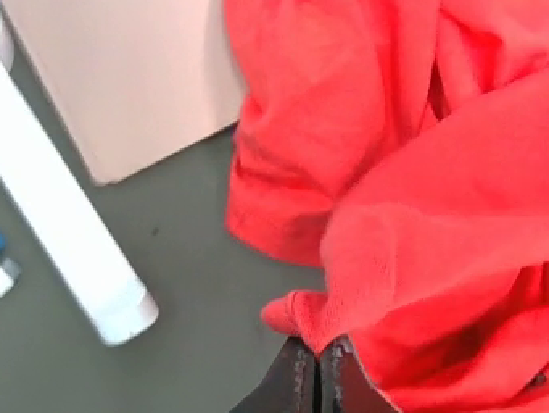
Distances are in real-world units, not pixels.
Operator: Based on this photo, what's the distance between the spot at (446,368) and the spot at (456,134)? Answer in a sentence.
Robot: The direct distance between the spot at (446,368) and the spot at (456,134) works out to 11.3 centimeters.
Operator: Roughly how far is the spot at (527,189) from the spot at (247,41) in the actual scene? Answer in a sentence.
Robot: The spot at (247,41) lies at a distance from the spot at (527,189) of about 15.8 centimeters.
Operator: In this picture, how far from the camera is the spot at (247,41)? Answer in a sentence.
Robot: From where the picture was taken, the spot at (247,41) is about 32.8 centimeters away.
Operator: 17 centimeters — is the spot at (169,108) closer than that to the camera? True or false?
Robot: false
